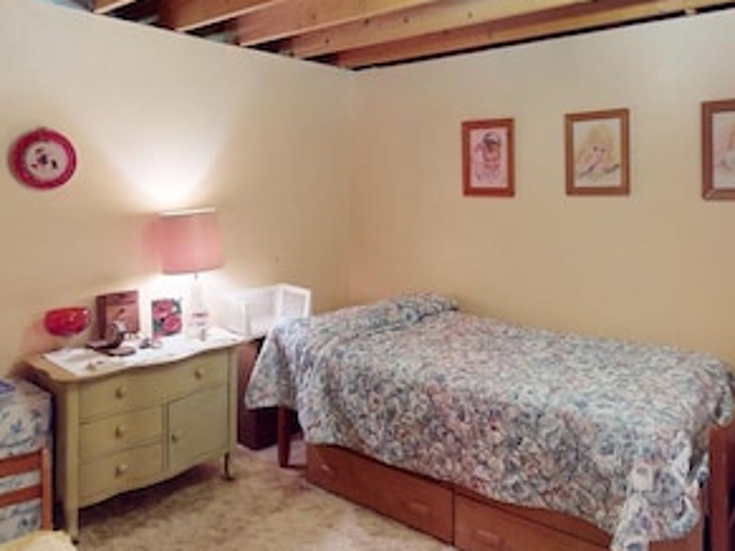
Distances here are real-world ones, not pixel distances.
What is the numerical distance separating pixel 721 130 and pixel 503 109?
52.3 inches

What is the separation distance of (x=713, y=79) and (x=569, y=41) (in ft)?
2.84

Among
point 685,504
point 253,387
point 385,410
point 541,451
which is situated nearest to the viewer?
point 685,504

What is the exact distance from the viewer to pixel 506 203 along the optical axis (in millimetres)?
3868

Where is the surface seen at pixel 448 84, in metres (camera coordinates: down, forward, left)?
(-1.27, 4.12, -0.56)

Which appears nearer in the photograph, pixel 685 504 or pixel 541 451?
pixel 685 504

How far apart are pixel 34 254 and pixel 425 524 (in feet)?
7.48

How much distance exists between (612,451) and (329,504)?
159 cm

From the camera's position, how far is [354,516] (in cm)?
312

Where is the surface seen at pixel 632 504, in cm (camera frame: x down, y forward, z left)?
(77, 205, -91)

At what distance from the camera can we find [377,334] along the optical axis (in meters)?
3.52

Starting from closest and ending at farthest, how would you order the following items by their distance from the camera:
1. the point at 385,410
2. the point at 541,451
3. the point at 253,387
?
the point at 541,451 → the point at 385,410 → the point at 253,387

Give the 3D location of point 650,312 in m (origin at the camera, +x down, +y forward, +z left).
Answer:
(0.20, 3.24, -1.54)

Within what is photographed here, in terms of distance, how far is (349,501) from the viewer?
3260 millimetres

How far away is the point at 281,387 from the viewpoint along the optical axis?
11.8 ft

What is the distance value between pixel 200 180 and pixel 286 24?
1.04 m

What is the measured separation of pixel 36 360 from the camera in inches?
130

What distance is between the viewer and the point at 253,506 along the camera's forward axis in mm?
3283

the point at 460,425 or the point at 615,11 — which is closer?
the point at 460,425

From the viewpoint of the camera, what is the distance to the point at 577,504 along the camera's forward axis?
7.47 feet

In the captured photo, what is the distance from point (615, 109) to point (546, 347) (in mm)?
1350

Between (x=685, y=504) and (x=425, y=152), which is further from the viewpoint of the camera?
(x=425, y=152)

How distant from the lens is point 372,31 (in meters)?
3.72
